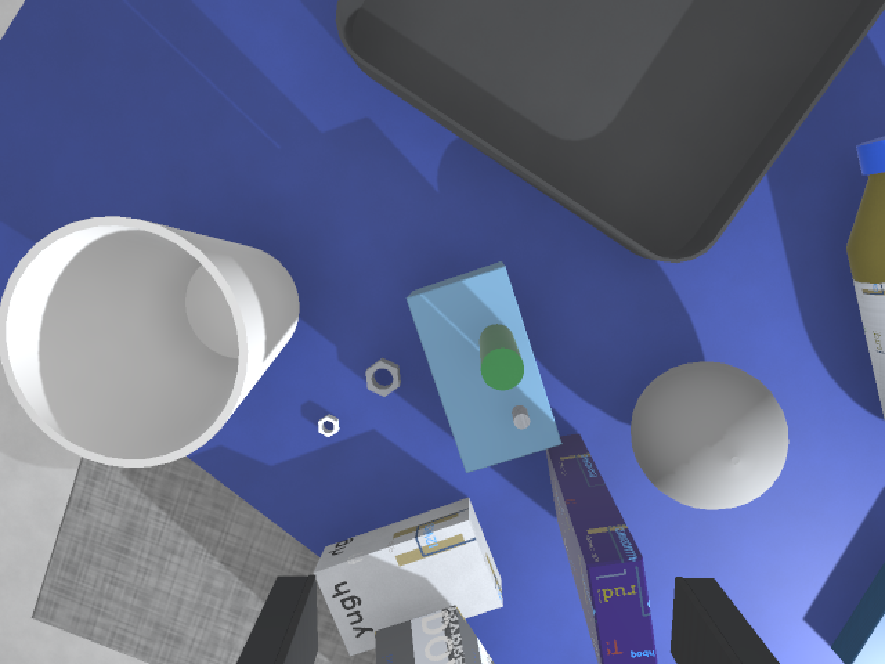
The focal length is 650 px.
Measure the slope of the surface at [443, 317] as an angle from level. About 0°
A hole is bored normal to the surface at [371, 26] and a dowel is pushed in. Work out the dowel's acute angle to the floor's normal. About 0°
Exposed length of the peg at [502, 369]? About 5.8 centimeters
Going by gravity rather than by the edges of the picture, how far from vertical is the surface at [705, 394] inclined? About 39°
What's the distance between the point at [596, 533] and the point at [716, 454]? About 7.1 centimeters
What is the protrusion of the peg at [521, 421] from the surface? About 1.4 centimeters
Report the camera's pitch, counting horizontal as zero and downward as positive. About 80°
